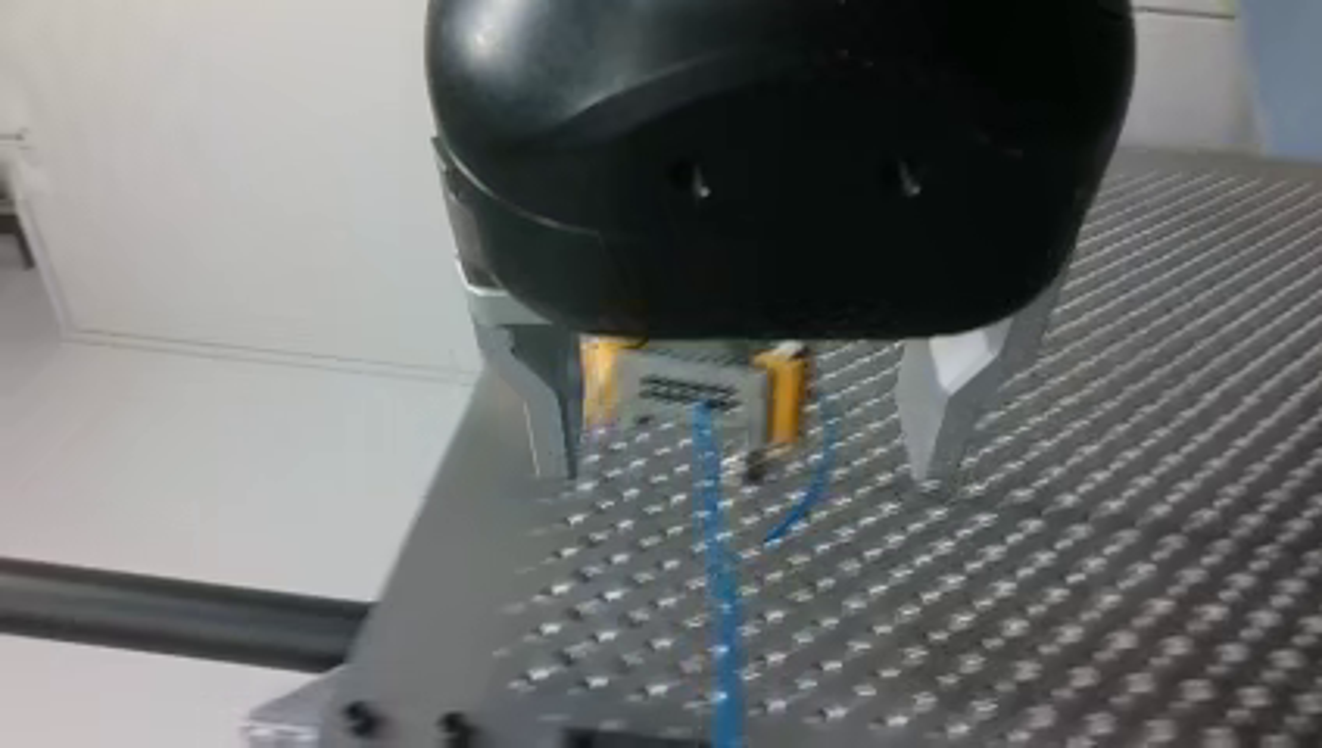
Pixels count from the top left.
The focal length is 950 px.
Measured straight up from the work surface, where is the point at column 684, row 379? Its height is 98 millimetres.
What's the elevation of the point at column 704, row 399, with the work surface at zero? It's 90 millimetres up.
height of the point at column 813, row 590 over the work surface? It's 0 millimetres up.
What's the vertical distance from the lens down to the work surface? The camera is at 263 millimetres.
